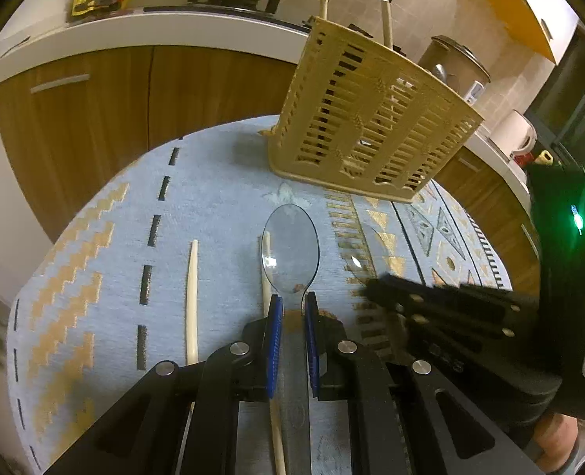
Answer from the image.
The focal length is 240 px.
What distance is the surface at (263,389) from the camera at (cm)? I'd say 6 cm.
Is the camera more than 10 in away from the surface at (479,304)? no
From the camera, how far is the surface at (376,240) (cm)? I'd estimate 22 cm.
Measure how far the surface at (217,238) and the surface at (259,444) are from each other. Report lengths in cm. Roughly 14 cm in a straight line.
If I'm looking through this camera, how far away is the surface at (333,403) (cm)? 12 cm.
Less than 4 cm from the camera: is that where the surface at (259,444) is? no
